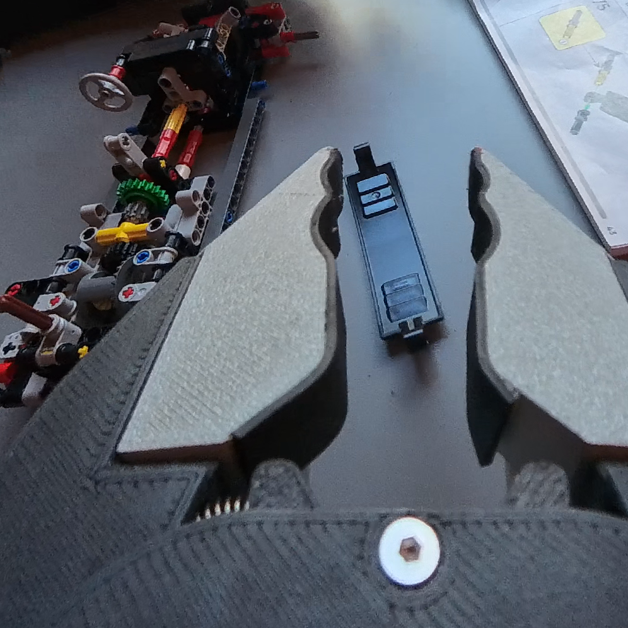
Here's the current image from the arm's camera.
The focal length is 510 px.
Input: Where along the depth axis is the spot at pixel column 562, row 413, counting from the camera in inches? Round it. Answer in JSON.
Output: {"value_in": 3}
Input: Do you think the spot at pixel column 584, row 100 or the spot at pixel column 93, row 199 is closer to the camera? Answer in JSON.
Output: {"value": "spot at pixel column 584, row 100"}
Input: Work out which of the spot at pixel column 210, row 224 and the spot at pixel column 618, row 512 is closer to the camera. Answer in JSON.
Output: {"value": "spot at pixel column 618, row 512"}
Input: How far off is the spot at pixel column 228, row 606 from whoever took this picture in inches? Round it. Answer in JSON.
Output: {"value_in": 2}
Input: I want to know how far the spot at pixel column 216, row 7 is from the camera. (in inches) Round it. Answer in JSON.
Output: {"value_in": 12}
